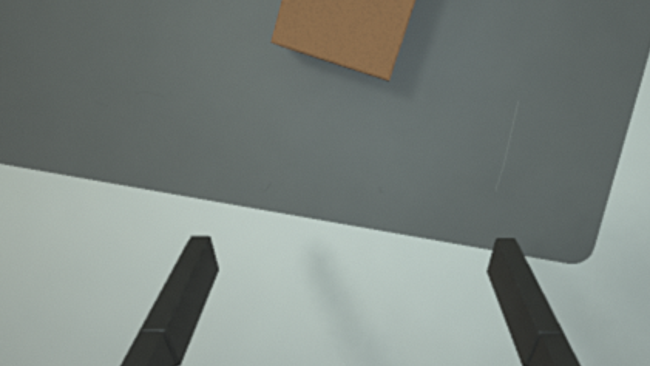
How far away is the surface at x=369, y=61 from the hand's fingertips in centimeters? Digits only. 8.3
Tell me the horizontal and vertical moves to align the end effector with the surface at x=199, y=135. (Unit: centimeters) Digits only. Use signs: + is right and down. (-8.6, -0.6)
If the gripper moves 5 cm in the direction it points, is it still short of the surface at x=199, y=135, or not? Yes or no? yes
